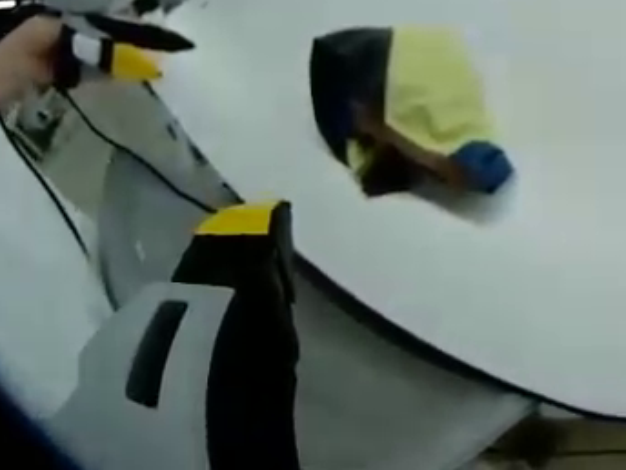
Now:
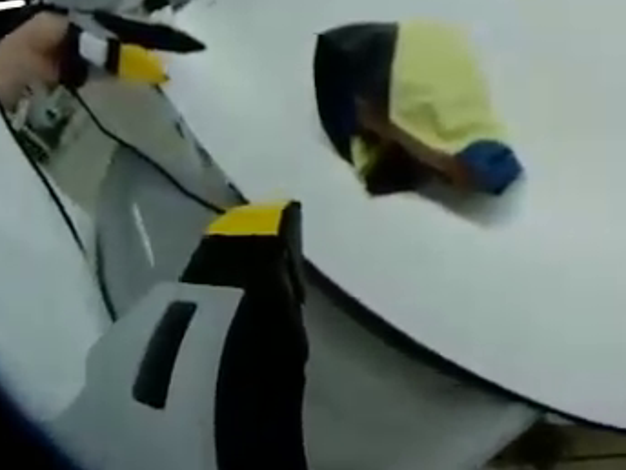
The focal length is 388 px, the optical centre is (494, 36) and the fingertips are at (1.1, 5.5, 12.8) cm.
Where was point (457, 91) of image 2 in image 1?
[451, 93]
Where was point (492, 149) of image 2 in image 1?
[485, 149]
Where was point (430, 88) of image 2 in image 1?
[424, 90]
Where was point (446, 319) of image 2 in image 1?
[443, 314]
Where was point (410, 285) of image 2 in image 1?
[407, 281]
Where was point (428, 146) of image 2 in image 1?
[422, 147]
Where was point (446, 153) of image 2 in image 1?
[440, 154]
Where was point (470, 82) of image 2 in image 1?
[464, 84]
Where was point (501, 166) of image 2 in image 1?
[493, 166]
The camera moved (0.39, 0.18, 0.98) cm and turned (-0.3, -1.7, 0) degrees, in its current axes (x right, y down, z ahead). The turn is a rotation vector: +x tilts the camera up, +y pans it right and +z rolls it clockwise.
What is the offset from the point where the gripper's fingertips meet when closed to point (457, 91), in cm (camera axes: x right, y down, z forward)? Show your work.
Match in image 1: (451, 93)
Lens distortion: small
With the camera's turn undone = (451, 93) rotated by (0.3, 1.7, 0) degrees = (463, 91)
Parallax in x = 463 - 457 = 6 px, too small to triangulate
Depth by eye ≈ 36.8 cm
Right of the camera = (x - centre x) * depth / focal length = (457 - 494) * 36.8 / 388 = -3.5 cm
Down from the camera = (y - centre y) * depth / focal length = (91 - 36) * 36.8 / 388 = 5.2 cm
Offset = (right, down, depth) - fingertips = (-3.5, 5.2, 36.8) - (1.1, 5.5, 12.8) = (-4.6, -0.3, 24.0) cm
Between the fingers? no
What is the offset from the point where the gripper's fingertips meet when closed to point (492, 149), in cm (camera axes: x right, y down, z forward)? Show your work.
Match in image 1: (485, 149)
Lens distortion: small
With the camera's turn undone = (485, 149) rotated by (0.3, 1.7, 0) degrees = (497, 147)
Parallax in x = 497 - 492 = 5 px, too small to triangulate
Depth by eye ≈ 30.2 cm
Right of the camera ≈ -0.1 cm
Down from the camera ≈ 9.1 cm
Offset = (right, down, depth) - fingertips = (-0.1, 9.1, 30.2) - (1.1, 5.5, 12.8) = (-1.2, 3.6, 17.4) cm
Between the fingers? no
